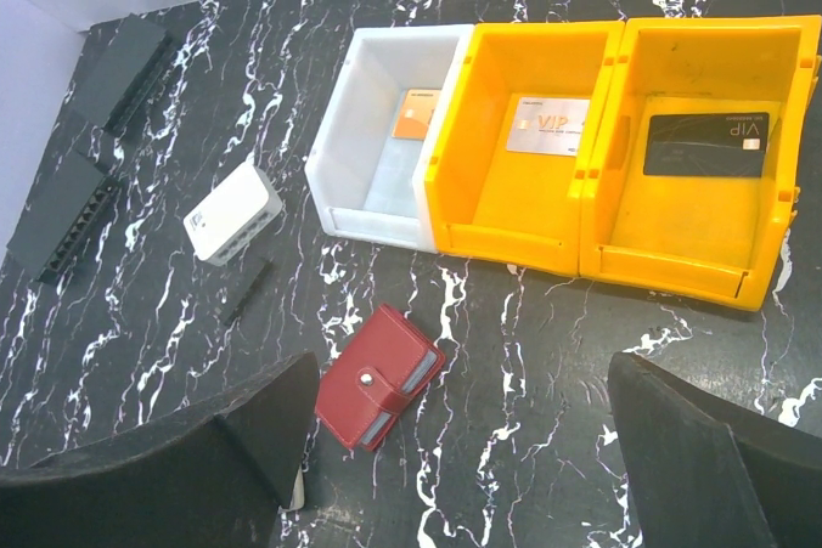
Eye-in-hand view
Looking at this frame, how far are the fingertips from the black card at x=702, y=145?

It measures 34.1cm.

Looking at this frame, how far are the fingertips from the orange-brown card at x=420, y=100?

It measures 42.7cm.

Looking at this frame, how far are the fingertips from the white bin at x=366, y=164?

It measures 39.5cm.

